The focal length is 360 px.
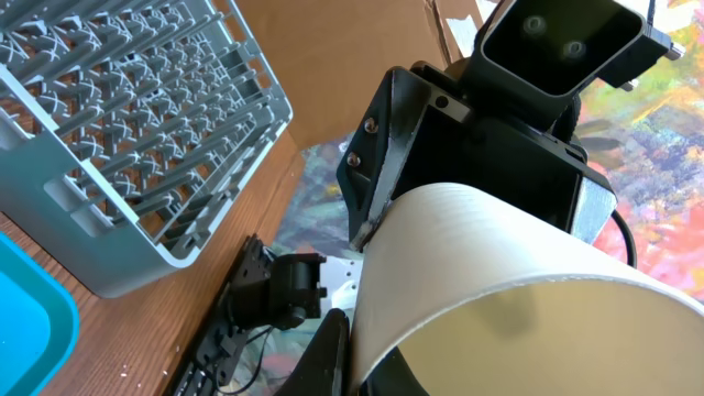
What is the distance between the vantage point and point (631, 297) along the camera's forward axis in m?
0.090

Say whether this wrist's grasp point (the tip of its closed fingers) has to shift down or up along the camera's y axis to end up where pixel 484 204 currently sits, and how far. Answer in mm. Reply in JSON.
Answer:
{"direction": "up", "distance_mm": 32}

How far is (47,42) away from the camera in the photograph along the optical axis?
1.224ft

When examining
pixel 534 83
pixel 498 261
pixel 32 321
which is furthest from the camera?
pixel 32 321

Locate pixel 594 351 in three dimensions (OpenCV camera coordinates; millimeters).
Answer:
(69, 44, 101)

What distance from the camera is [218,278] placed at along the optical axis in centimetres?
53.1

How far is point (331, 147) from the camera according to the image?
3.107 feet

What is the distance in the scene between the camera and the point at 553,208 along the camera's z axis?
16.6 cm

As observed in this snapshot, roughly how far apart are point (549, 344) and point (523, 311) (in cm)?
1.2

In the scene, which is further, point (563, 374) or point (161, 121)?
point (161, 121)

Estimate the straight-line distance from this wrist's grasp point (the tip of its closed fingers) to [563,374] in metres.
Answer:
0.068

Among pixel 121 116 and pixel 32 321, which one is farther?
pixel 121 116

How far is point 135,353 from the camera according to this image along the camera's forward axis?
1.250ft

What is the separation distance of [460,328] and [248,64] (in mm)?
700

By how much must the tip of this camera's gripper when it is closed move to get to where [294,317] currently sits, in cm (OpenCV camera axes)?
(-6.9, 10.6, 32.7)

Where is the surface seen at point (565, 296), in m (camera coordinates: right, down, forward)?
(0.065, 0.030, 0.109)

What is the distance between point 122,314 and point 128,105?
263 mm

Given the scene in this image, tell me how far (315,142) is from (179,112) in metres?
0.441

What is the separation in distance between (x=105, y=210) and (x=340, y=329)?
0.332 m

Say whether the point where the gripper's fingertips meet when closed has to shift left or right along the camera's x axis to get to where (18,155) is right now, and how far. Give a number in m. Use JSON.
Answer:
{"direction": "left", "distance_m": 0.272}

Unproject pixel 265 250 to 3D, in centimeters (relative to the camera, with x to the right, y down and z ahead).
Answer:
(-15.3, 9.0, 62.6)

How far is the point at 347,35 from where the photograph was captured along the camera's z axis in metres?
0.802

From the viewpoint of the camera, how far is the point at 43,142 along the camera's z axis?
0.281 meters

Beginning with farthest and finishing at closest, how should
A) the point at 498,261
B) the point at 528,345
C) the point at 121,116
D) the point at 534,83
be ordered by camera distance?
the point at 121,116
the point at 534,83
the point at 528,345
the point at 498,261

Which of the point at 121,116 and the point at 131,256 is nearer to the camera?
the point at 131,256

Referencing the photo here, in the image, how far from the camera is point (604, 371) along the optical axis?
0.098 meters

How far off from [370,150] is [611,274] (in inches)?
4.94
